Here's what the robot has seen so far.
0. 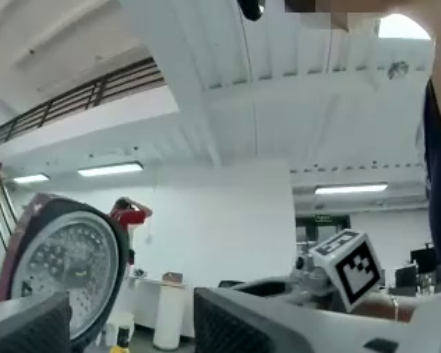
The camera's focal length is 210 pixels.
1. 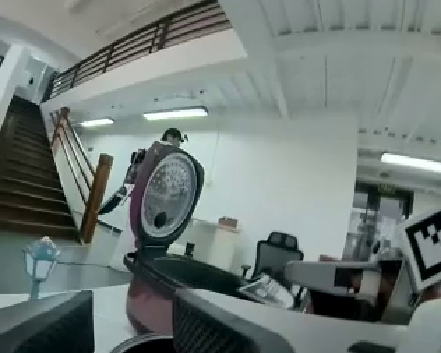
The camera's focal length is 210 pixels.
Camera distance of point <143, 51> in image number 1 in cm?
The camera sees point <143, 51> in image number 1 at a depth of 288 centimeters.
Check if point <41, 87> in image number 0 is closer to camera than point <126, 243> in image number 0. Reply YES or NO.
NO
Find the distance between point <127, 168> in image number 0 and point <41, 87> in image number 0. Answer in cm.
Taking depth into account, point <127, 168> in image number 0 and point <41, 87> in image number 0 are 508 centimeters apart.
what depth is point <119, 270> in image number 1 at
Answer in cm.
The camera's distance to point <119, 270> in image number 1 comes out to 206 centimeters.
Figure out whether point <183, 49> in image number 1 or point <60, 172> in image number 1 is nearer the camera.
When point <60, 172> in image number 1 and point <183, 49> in image number 1 are compared by distance to the camera, the closer is point <183, 49> in image number 1.
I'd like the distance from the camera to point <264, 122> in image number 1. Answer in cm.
From where the picture was taken, point <264, 122> in image number 1 is about 329 centimeters away.
